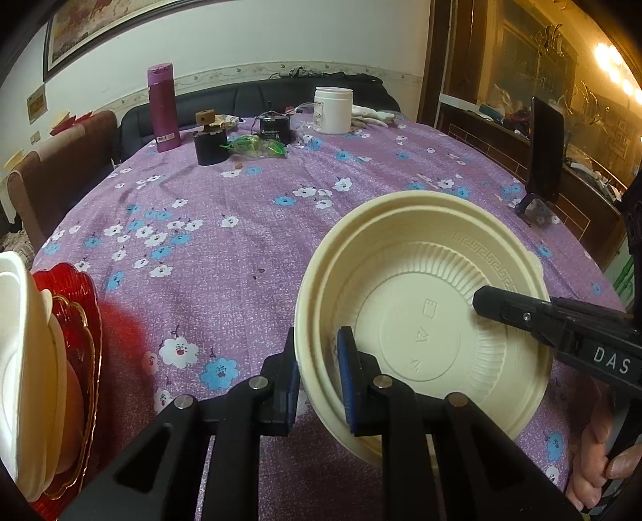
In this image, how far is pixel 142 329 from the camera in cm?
14.3

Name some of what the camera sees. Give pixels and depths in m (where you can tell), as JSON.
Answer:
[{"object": "black cylinder", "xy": [211, 146], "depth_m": 0.338}, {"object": "white jar", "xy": [333, 110], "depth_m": 0.444}, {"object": "red scalloped plate", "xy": [76, 304]}, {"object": "green wrapper", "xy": [256, 146], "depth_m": 0.367}, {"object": "black phone stand", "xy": [541, 160]}, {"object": "purple flowered tablecloth", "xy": [224, 249], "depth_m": 0.210}]

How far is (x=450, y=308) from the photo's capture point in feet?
0.486

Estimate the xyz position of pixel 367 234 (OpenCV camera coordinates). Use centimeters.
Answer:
(2.6, -2.0, 13.4)

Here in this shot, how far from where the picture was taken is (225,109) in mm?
1155

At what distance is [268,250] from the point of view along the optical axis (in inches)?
8.27

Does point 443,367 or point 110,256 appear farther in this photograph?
point 110,256

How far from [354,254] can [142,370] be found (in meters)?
0.154

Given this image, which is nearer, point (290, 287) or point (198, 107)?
point (290, 287)

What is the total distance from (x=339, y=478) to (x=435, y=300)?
0.123 meters

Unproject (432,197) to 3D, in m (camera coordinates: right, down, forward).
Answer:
(0.067, -0.043, 0.132)

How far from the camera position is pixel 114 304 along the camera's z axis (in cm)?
15.3

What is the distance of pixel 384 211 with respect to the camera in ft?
0.433

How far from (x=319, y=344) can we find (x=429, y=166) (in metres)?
0.394

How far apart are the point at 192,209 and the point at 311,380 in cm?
25.0

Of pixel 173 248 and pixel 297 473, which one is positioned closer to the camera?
pixel 297 473

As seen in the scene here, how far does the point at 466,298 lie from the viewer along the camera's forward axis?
14.8 centimetres

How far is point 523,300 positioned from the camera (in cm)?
9.9
